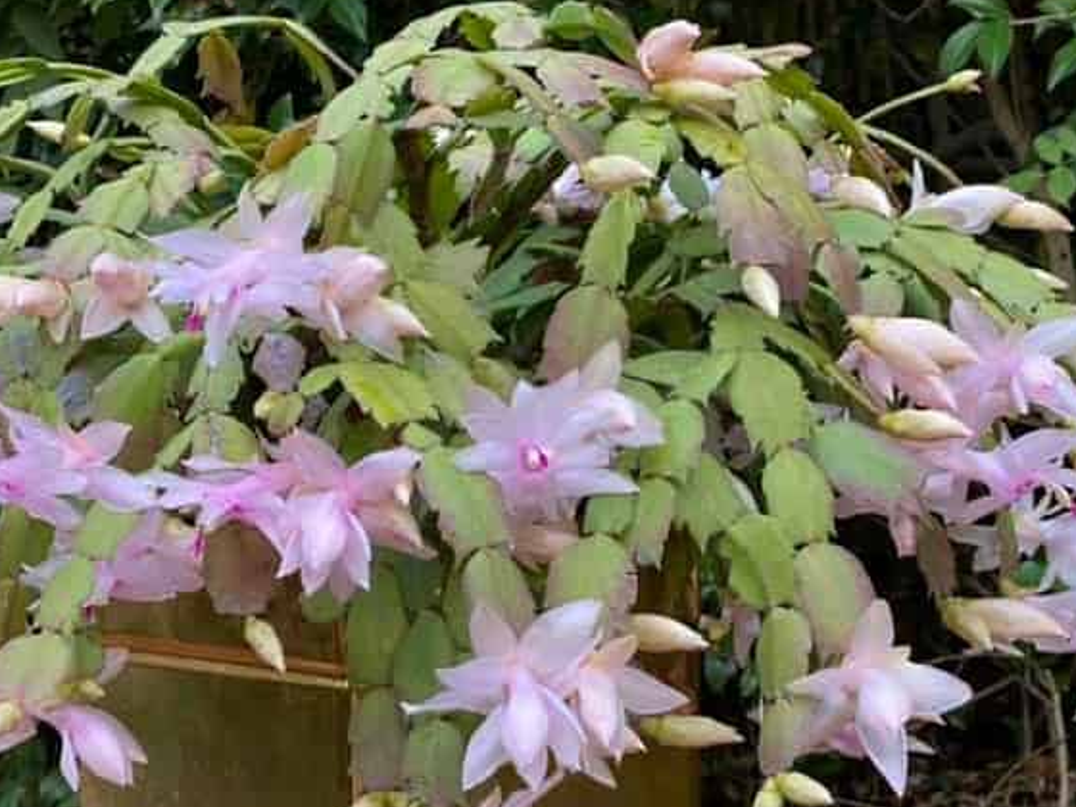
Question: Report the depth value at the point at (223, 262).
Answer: 1.21 metres, roughly.

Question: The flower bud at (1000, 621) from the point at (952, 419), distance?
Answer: Somewhere around 0.09 metres.

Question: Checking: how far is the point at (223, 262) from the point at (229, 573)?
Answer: Just about 0.12 metres.

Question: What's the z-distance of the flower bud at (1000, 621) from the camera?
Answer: Approximately 1.28 metres.

